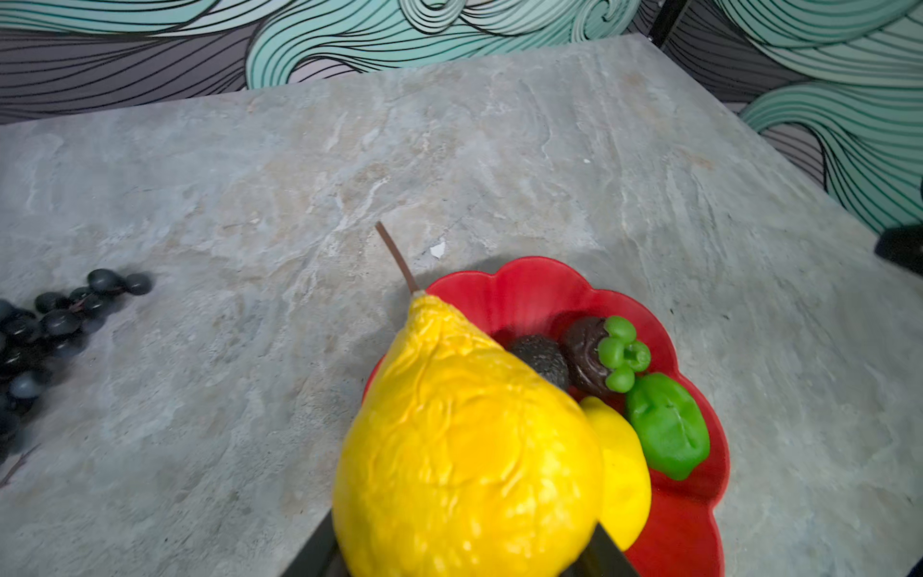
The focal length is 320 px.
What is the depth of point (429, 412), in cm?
6.1
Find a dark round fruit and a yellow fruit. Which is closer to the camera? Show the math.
Dark round fruit: at (104, 281), depth: about 25.8 cm
Yellow fruit: at (469, 479), depth: about 5.5 cm
Depths: 5.5 < 25.8
Closer: yellow fruit
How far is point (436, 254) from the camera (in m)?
0.340
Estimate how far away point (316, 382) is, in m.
0.269
